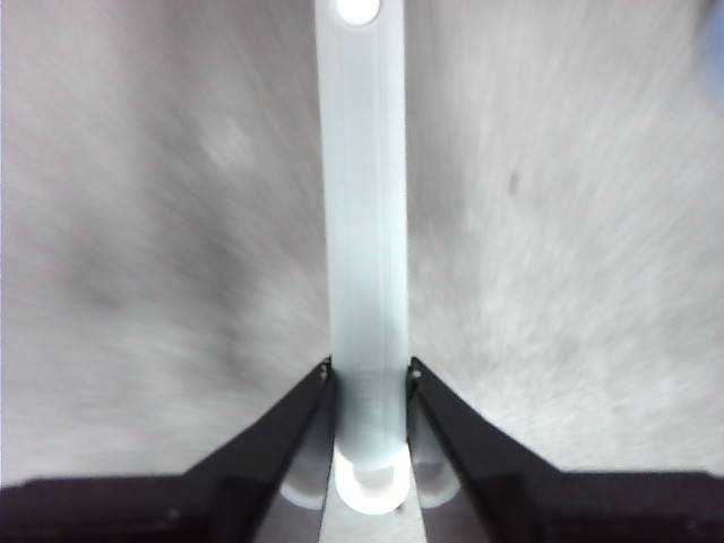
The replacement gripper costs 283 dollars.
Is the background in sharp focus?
No, the background surface looks blurry.
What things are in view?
A pale bar, dark gripper fingers, a mottled grey surface
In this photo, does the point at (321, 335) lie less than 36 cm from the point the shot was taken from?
yes
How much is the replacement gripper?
283 dollars
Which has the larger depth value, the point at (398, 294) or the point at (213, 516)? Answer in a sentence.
Given the point at (398, 294) and the point at (213, 516), the farther one from the lens is the point at (398, 294).
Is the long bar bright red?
No, it's pale bluish-white.
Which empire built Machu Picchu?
Machu Picchu was built by the Inca Empire.
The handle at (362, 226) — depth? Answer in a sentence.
Seen from the camera, the handle at (362, 226) lies at a depth of 11.0 cm.
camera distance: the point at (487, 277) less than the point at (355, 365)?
no
